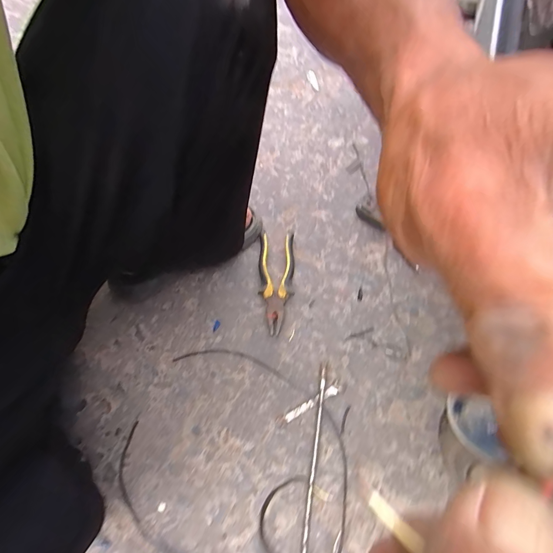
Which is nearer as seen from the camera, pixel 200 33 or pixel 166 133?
pixel 200 33

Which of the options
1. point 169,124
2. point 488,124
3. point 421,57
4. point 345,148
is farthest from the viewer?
point 345,148

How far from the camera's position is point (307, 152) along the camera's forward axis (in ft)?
2.265

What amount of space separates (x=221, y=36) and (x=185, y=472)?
50.9 centimetres

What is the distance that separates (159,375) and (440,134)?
521mm

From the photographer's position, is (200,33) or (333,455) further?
(333,455)

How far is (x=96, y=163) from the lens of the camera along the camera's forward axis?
0.840 ft

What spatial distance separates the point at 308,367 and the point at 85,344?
37.0 cm

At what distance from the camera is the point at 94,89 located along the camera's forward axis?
22.7 cm

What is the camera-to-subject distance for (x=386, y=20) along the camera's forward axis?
12.9cm

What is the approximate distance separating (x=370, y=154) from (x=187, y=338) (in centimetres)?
50.9

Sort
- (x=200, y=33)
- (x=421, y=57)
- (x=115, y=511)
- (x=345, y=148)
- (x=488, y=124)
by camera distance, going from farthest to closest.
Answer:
(x=345, y=148) > (x=115, y=511) > (x=200, y=33) > (x=421, y=57) > (x=488, y=124)

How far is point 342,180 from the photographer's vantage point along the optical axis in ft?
2.164

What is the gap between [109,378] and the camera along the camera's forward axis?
1.663ft

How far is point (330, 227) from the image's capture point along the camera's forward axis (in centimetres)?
61.0

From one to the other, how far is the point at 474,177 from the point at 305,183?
0.606 m

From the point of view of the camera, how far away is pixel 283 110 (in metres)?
0.746

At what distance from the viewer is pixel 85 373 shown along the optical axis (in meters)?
0.508

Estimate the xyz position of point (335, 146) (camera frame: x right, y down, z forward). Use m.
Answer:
(0.130, -0.284, 0.698)

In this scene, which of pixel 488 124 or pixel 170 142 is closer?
pixel 488 124

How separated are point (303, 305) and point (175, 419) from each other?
267mm

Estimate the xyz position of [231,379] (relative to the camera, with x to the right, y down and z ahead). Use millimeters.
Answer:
(-71, 161, 503)

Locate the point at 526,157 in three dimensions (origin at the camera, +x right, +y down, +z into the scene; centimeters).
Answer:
(5.4, -2.6, 7.0)
